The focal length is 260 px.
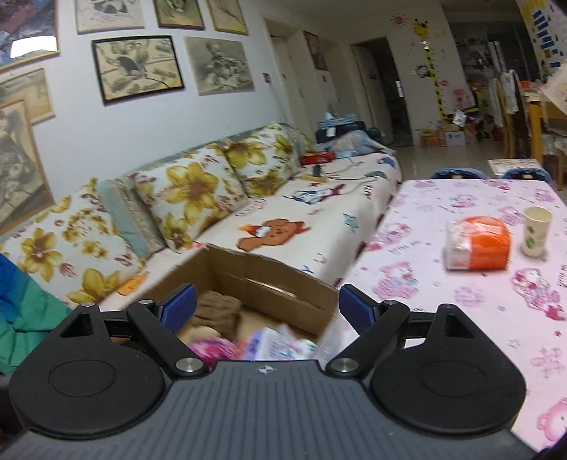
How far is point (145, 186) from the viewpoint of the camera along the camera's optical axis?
0.920 meters

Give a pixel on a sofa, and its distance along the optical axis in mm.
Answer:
(283, 219), 1085 mm

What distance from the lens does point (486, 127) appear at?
8.997ft

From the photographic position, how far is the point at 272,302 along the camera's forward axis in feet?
1.060

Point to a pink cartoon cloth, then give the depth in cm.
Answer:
(461, 283), 34.5 cm

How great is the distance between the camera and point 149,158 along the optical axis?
1148mm

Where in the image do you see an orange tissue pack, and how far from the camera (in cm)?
[477, 243], 34.0 cm

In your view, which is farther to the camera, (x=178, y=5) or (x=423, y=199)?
(x=178, y=5)

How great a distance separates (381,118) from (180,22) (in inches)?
145.12

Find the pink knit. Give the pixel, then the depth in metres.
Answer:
(211,349), 0.214 metres

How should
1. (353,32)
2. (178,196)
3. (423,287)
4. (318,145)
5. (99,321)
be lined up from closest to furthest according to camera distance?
(99,321)
(423,287)
(178,196)
(318,145)
(353,32)

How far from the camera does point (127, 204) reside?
94.5 cm

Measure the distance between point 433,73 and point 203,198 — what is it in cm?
370.4

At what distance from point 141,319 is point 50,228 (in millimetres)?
859

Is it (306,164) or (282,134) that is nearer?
(282,134)

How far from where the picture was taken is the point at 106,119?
93.2cm

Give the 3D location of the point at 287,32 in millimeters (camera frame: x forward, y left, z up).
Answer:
(2321, -76, 2160)

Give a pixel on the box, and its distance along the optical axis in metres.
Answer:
(268,283), 0.317 metres

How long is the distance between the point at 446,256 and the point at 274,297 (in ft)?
0.975

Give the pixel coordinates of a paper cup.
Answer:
[536,230]

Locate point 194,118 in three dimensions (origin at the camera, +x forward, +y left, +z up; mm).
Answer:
(1350, 500, 632)

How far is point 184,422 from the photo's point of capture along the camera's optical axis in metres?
0.037

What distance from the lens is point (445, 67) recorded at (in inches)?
106.03
